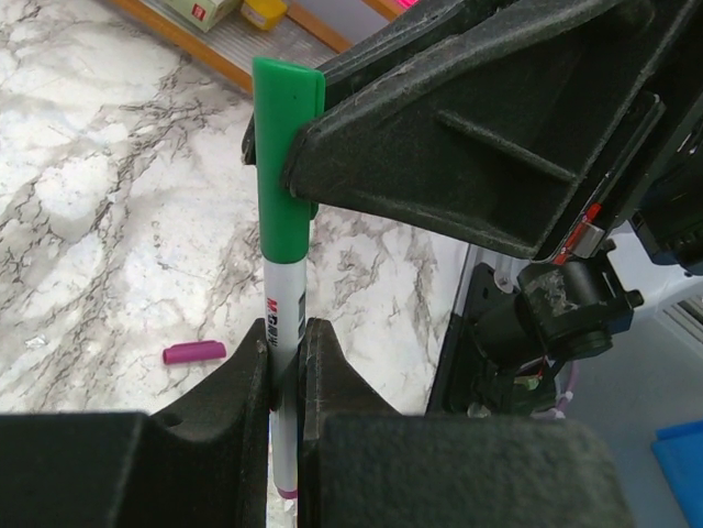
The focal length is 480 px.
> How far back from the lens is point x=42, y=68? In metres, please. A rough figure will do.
0.36 m
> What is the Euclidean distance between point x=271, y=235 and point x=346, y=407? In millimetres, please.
41 mm
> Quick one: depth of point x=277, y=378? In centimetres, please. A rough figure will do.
10 cm
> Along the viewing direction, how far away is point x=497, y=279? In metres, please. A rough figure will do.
0.55 m
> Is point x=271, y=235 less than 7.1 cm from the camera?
nope
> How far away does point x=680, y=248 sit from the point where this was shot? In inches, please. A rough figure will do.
9 in
